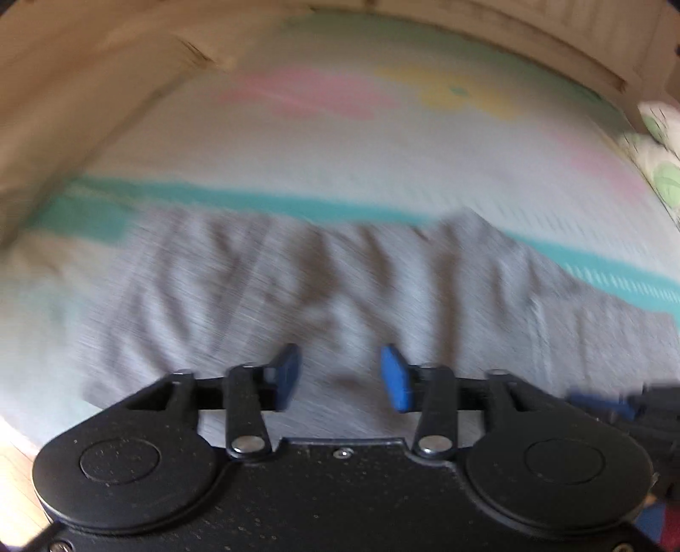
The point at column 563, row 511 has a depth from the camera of 3.6 cm.
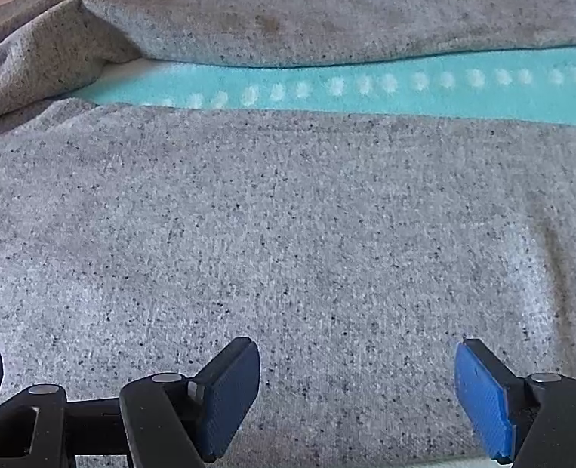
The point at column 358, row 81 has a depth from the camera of 31.9 cm.
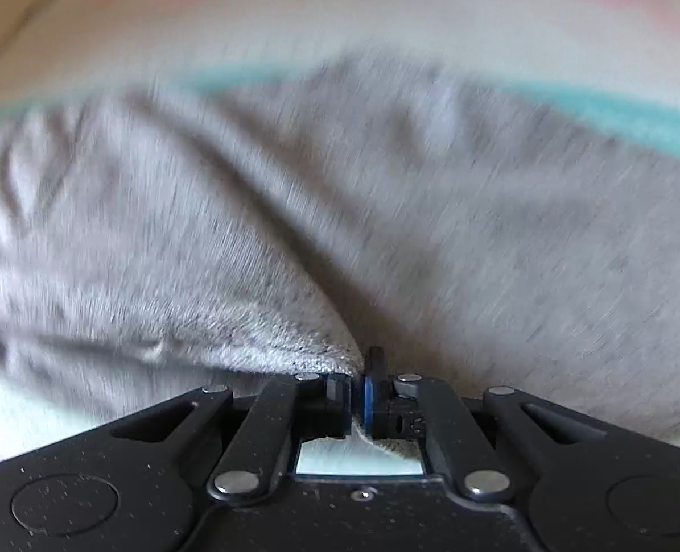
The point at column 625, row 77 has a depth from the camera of 27.0 cm.
